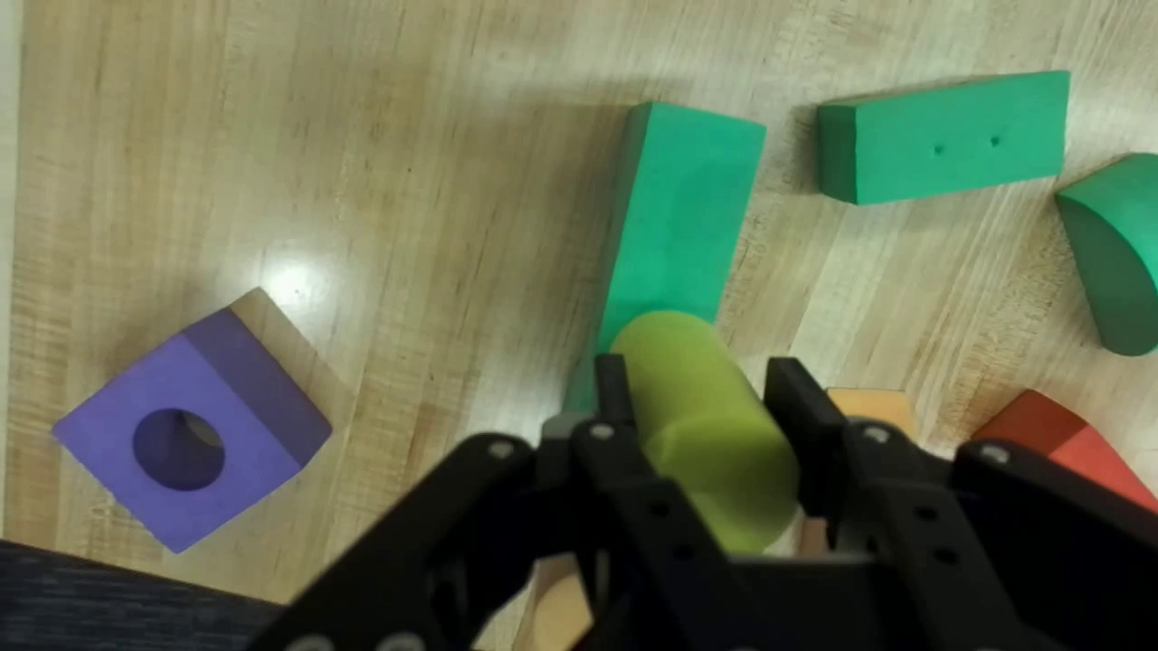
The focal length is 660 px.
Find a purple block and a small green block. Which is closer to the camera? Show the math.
Purple block: pixel (245, 425), depth ≈ 27.1 cm
Small green block: pixel (951, 135), depth ≈ 24.0 cm
Depths: 24.0 < 27.1
Answer: small green block
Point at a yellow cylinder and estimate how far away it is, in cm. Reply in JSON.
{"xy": [706, 451], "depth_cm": 14.4}
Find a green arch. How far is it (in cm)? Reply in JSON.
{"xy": [684, 217], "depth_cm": 21.0}
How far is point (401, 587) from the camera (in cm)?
8.6
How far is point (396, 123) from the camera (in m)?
0.278
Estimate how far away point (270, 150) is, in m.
0.282
